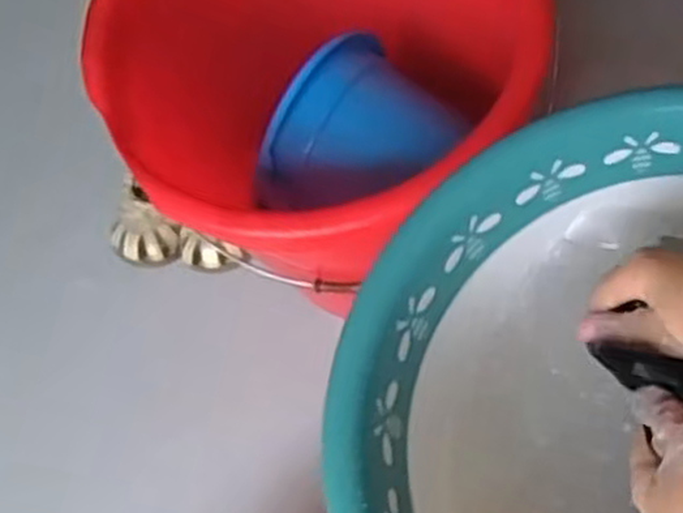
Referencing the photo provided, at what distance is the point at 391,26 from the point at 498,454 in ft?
1.513

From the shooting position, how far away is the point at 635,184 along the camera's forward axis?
1.753 ft

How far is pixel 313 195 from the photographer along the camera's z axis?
31.68 inches

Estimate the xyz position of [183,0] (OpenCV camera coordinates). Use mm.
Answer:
(-114, -204, 805)

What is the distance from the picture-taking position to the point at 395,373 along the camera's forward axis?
488 millimetres

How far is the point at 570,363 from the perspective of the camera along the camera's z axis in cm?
53.4

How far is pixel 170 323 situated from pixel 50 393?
13.8cm

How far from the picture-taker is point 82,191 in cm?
104.3

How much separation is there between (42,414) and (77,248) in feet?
0.559

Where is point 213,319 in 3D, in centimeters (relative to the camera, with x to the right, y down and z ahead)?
(-11.2, 6.3, 93.2)

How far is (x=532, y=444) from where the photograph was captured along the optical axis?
0.516 metres

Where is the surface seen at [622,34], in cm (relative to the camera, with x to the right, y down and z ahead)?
(42.6, -33.7, 131.7)

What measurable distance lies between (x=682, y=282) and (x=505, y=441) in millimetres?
153

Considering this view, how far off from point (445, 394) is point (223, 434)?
15.79 inches

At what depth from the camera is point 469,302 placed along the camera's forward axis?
0.561 metres

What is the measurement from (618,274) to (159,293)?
590 mm

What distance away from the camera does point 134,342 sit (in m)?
0.968

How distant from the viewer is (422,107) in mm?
828
